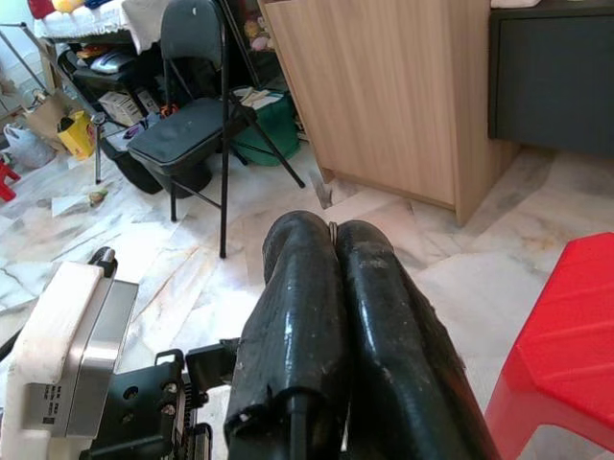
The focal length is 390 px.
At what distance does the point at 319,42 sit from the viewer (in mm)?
1095

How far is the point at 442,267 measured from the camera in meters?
1.131

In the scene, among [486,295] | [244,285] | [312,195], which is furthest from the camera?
[312,195]

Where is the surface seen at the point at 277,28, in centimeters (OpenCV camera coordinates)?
(-7.9, -60.2, 117.3)

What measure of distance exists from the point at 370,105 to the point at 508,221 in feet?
1.808

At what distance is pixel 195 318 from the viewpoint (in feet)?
4.304

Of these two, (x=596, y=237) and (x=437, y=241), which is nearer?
(x=596, y=237)

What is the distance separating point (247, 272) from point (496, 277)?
31.59 inches

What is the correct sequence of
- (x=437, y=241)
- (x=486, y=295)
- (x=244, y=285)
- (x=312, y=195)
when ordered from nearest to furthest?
(x=486, y=295), (x=437, y=241), (x=244, y=285), (x=312, y=195)

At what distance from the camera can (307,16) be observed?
1.059 meters

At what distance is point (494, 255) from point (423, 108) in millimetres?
469

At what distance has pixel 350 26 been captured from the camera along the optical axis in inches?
38.70

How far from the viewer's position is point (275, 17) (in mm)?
1147

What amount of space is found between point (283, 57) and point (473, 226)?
0.812m

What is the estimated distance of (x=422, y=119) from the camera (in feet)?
3.373

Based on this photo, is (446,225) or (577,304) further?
(446,225)

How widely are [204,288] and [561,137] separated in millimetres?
1191

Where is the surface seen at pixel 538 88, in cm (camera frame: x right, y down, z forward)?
(57.7, -33.7, 93.9)

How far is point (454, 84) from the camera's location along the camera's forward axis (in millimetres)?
916

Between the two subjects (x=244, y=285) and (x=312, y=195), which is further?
(x=312, y=195)

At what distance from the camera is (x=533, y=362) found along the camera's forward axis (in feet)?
1.520

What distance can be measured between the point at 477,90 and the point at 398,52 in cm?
23.8

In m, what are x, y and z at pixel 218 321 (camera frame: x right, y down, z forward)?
(-0.280, 0.313, 1.267)
